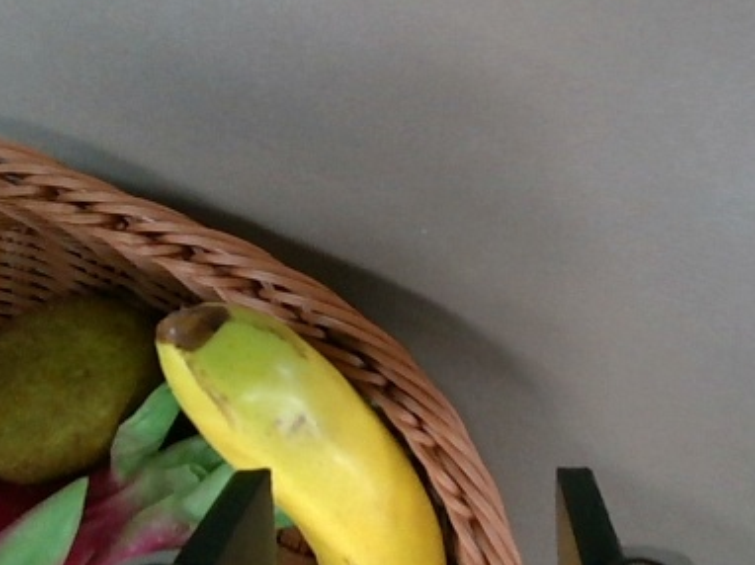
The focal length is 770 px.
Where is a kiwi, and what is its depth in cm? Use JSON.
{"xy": [38, 400], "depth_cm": 24.5}
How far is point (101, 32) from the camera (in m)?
0.290
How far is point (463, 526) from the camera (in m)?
0.218
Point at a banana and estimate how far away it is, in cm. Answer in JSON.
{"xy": [267, 400], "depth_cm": 19.3}
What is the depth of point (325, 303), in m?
0.224
